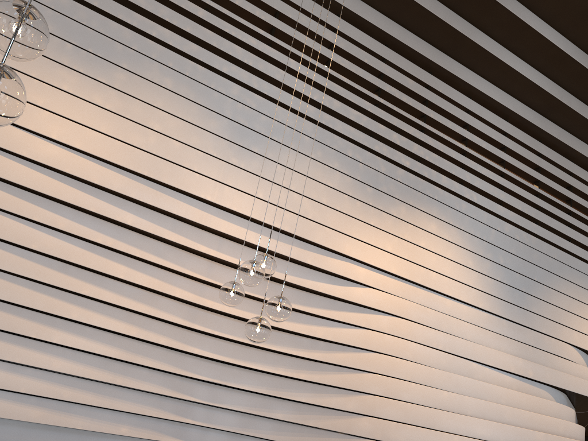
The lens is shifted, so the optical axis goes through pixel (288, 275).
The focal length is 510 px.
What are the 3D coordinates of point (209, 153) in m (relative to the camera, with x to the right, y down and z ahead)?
(-0.60, -0.94, 3.87)

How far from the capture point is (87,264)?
3509 millimetres

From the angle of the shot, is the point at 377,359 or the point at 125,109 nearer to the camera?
the point at 125,109

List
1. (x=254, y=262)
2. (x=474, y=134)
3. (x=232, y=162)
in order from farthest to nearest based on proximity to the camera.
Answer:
1. (x=474, y=134)
2. (x=232, y=162)
3. (x=254, y=262)

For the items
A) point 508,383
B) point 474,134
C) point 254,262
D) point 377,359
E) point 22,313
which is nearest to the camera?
point 254,262

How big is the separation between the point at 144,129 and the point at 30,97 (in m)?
0.74

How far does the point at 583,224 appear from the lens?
610 cm

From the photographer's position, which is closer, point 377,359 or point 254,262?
point 254,262

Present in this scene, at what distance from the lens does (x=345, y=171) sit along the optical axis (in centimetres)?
448

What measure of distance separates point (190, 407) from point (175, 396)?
0.22 m

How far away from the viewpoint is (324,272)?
4.35 meters

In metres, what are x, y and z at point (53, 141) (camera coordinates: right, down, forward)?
(-1.58, -0.90, 3.40)

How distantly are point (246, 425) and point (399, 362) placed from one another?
1.44m

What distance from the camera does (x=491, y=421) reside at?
14.9 feet

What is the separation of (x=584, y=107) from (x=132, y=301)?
17.8ft

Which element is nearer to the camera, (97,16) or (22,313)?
(22,313)

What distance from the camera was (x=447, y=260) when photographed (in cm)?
491

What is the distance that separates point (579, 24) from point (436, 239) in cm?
265

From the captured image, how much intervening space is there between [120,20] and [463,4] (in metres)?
3.26

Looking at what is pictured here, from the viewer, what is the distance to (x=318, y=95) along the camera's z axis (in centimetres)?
448

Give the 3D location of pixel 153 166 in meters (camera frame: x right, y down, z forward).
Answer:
(-0.97, -0.79, 3.65)

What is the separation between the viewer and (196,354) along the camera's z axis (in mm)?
4159

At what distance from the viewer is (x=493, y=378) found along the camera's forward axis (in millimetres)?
4926
